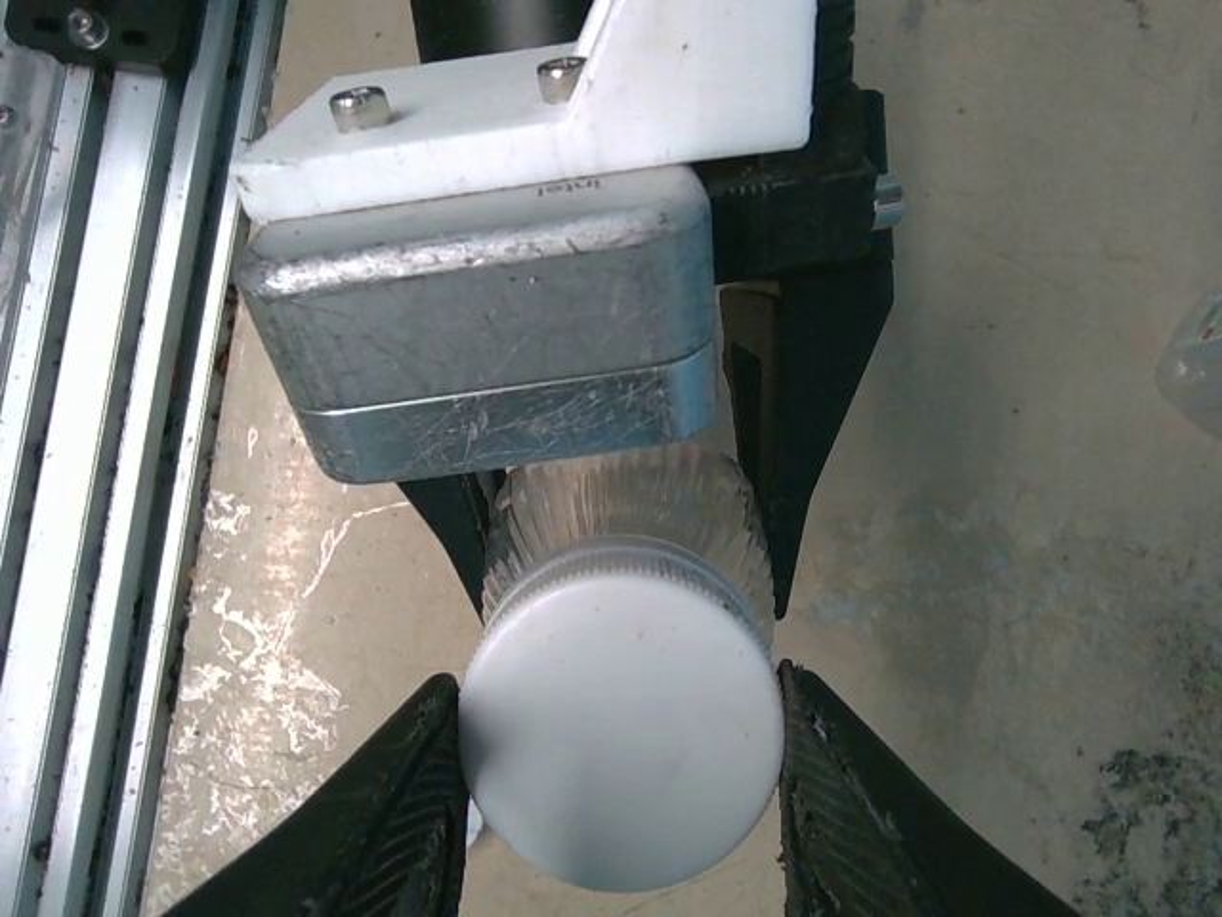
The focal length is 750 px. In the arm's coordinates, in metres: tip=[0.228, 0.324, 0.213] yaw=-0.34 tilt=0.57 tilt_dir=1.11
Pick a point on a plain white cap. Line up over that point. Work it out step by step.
Plain white cap: at (619, 744)
Spot straight below the gripper: (622, 709)
Error right in the picture ~ 0.000 m
Error up in the picture ~ -0.002 m
Picture right, in the arm's axes = (cos(yaw), sin(yaw)) = (cos(-0.34), sin(-0.34)) = (0.943, -0.333)
Picture up, in the arm's axes = (-sin(yaw), cos(yaw)) = (0.333, 0.943)
Move = error right * picture right + error up * picture up = 0.000 * (0.943, -0.333) + (-0.002) * (0.333, 0.943) = (-0.001, -0.002) m
Target = tip + move = (0.228, 0.324) + (-0.001, -0.002) = (0.227, 0.322) m
Distance to move = sqrt((-0.001)**2 + (-0.002)**2) = 0.002 m
Lined up before moving (within 0.02 m)? 0.002 < 0.02, so yes
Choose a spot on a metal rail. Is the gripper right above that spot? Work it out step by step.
Metal rail: at (115, 384)
Spot straight below the gripper: (622, 709)
Error right in the picture ~ -0.189 m
Error up in the picture ~ 0.078 m
Picture right, in the arm's axes = (cos(yaw), sin(yaw)) = (cos(-0.34), sin(-0.34)) = (0.943, -0.333)
Picture up, in the arm's axes = (-sin(yaw), cos(yaw)) = (0.333, 0.943)
Move = error right * picture right + error up * picture up = -0.189 * (0.943, -0.333) + 0.078 * (0.333, 0.943) = (-0.152, 0.136) m
Target = tip + move = (0.228, 0.324) + (-0.152, 0.136) = (0.076, 0.460) m
Distance to move = sqrt((-0.152)**2 + 0.136**2) = 0.204 m
Lined up (within 0.02 m)? 0.204 >= 0.02, so no
